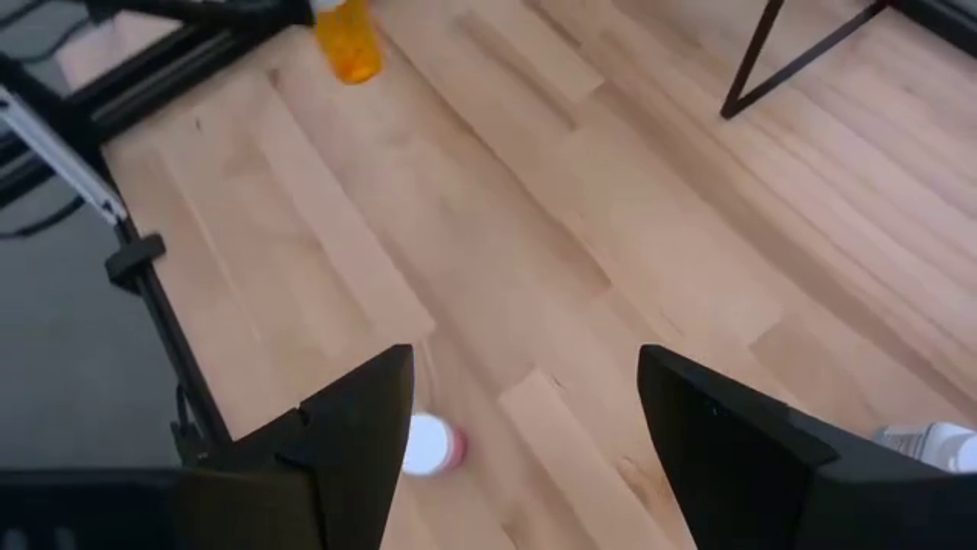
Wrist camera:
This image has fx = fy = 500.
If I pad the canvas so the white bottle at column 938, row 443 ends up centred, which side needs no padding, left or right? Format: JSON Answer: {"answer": "left"}
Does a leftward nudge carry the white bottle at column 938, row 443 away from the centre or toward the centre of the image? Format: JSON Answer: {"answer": "toward the centre"}
